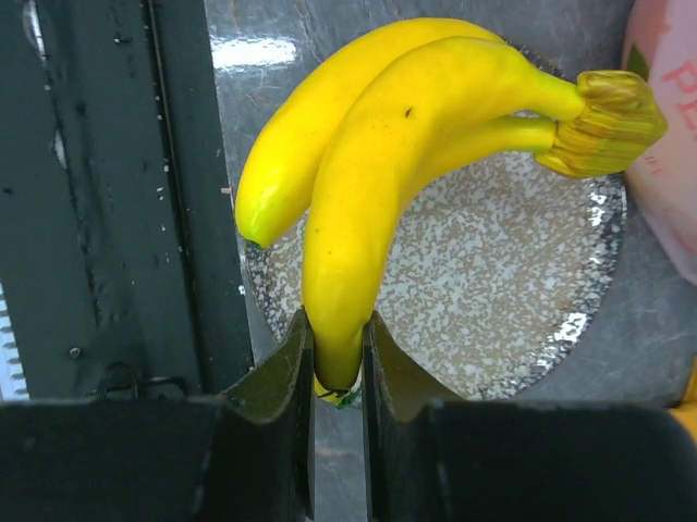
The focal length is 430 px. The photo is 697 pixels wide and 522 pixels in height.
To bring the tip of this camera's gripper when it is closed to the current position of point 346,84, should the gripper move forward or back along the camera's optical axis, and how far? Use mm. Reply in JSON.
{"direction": "forward", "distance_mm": 23}

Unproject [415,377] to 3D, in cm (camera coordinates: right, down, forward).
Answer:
(1.4, 2.4, 8.8)

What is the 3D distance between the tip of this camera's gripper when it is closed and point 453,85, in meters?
0.093

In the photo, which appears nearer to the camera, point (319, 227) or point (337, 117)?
point (319, 227)

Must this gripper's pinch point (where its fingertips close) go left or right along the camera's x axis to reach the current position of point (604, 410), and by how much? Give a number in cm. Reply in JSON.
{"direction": "right", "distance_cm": 2.2}

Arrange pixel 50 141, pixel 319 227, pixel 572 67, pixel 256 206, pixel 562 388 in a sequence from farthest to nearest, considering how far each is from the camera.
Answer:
pixel 562 388 > pixel 572 67 > pixel 50 141 > pixel 256 206 > pixel 319 227

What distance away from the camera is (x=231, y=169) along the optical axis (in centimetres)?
28.6

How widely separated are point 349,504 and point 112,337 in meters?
0.224

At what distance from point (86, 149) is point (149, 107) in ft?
0.156

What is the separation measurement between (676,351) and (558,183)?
0.652ft

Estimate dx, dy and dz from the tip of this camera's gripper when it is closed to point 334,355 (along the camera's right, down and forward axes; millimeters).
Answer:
(-1, 6, -26)

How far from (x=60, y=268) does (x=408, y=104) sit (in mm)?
251

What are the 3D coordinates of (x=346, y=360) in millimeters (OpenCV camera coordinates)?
(0, 29, 124)

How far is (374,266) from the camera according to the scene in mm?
124

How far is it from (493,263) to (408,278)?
6.6 centimetres

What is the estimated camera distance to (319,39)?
0.280 m

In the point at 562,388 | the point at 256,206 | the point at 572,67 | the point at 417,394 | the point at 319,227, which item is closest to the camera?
the point at 417,394

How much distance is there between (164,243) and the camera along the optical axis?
285 millimetres

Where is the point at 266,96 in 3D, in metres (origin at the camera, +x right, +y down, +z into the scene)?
(-0.053, -0.110, 0.281)

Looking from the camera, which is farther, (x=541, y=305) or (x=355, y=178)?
(x=541, y=305)

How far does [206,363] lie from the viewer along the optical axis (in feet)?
1.018

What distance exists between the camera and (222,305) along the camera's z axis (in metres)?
0.304

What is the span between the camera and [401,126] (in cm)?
13.9

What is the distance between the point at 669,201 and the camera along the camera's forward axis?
28.4cm

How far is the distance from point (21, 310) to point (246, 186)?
217 millimetres

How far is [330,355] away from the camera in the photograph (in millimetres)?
123

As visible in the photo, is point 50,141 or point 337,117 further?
point 50,141
